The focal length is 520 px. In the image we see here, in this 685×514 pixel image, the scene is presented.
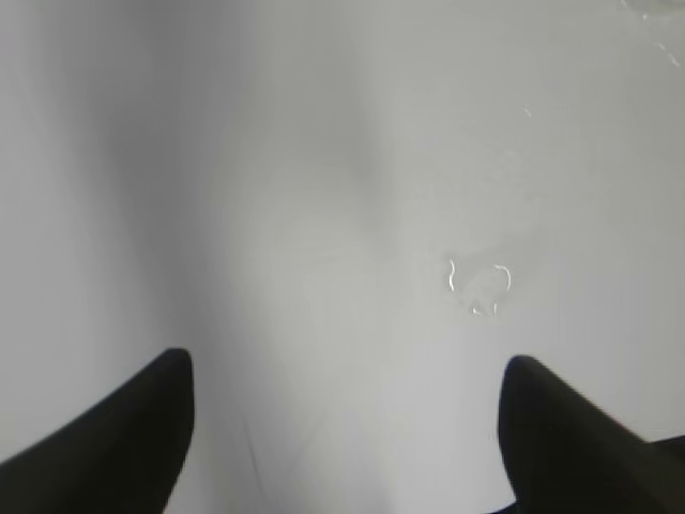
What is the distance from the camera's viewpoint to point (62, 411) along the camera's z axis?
31.1cm

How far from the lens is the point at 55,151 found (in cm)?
29.4

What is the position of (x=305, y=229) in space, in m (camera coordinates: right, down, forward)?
(-0.021, -0.006, 0.304)

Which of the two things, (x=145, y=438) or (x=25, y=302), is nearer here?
(x=145, y=438)

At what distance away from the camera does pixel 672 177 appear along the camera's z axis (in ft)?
1.009

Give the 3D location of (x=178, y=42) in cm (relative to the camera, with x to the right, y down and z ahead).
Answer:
(-9.0, -10.8, 28.9)

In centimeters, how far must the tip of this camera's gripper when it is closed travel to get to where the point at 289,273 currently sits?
19.0

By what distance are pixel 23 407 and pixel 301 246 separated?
188mm

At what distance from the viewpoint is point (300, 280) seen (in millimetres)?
308

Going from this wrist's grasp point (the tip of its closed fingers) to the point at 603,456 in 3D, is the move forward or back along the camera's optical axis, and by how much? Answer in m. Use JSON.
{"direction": "back", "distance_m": 0.041}

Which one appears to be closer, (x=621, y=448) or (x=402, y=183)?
(x=621, y=448)

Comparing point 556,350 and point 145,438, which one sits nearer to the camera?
point 145,438

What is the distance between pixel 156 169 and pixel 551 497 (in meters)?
0.261

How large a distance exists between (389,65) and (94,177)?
176 mm

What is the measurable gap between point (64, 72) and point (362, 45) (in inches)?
6.41

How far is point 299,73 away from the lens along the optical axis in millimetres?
294

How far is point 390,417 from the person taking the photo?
1.047 feet

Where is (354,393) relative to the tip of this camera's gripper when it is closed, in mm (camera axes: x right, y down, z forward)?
(5, 61, 196)

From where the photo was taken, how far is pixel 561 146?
30.4 centimetres

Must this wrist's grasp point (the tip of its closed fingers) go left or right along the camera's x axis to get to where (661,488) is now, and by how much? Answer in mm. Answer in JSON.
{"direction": "right", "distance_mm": 41}

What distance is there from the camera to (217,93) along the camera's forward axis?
293mm

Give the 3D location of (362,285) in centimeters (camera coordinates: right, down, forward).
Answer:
(1.2, 2.7, 30.9)

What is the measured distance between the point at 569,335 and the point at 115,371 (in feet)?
0.885

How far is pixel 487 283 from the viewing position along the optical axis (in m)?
0.312

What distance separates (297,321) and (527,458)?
0.215m
